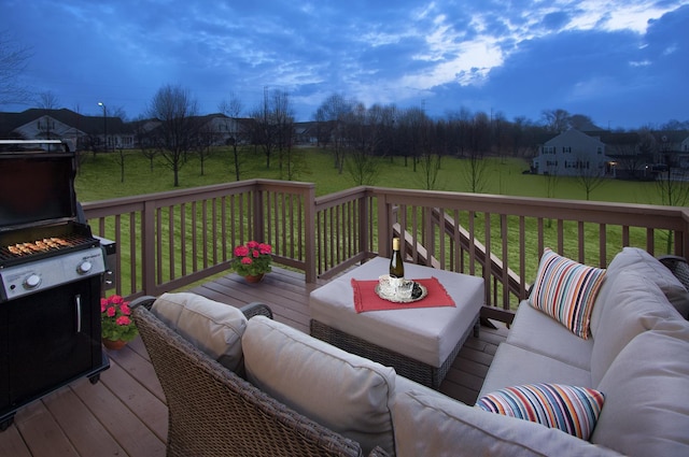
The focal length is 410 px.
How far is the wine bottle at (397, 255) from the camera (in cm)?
249.8
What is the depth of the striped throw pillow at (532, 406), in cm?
92.8
